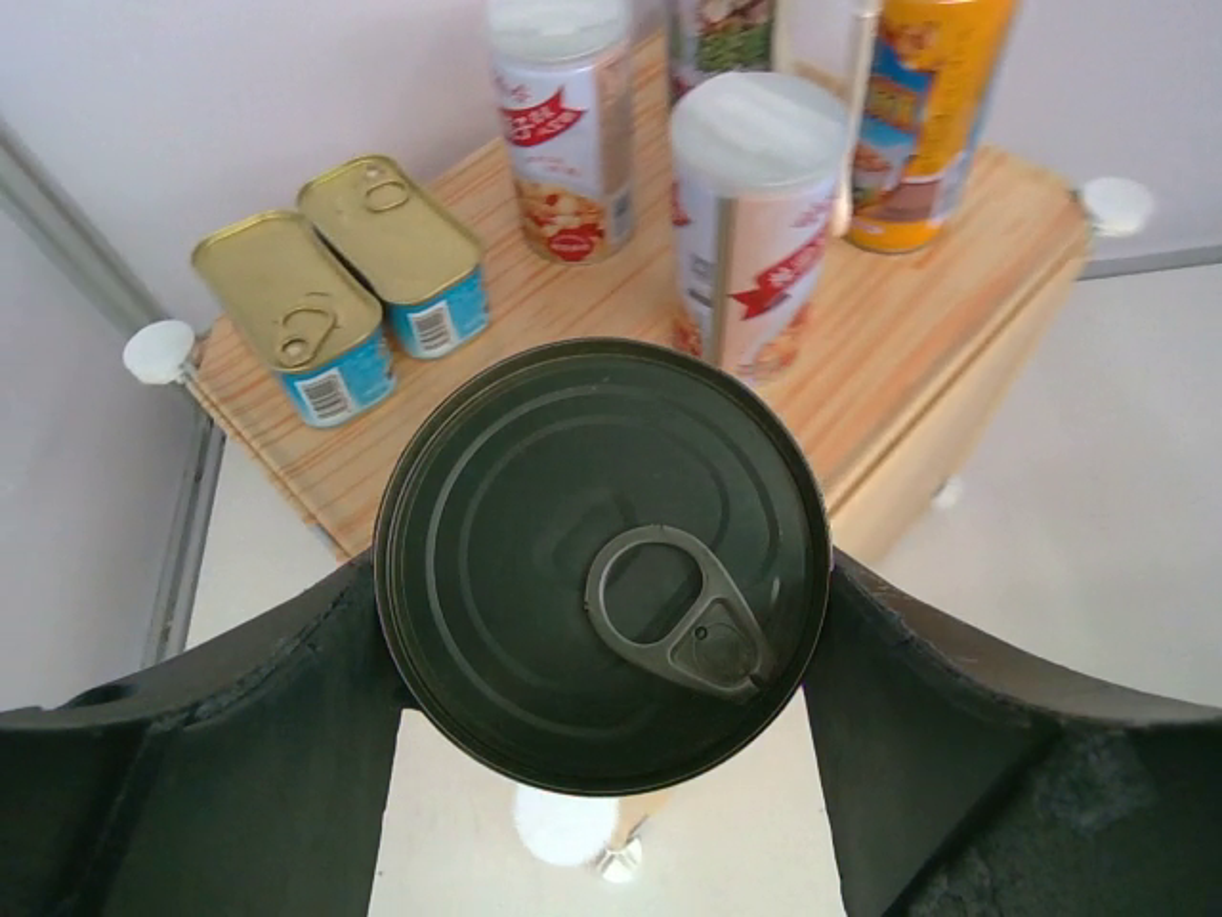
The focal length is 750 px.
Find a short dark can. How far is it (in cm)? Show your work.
Pixel: (571, 516)
Opposite edges: (375, 567), (831, 567)
Apparent size = 831 − 375 = 456 px
True size ≈ 7.2 cm
Depth = focal length × true size ÷ apparent size = 750 × 7.2 ÷ 456 = 11.8 cm
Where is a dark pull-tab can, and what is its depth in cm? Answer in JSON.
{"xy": [602, 564], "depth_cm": 11.9}
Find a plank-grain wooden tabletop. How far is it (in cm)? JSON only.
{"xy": [938, 325], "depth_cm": 36.0}
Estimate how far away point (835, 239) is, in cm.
40.0
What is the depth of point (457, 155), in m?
0.603
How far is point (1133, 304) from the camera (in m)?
0.752
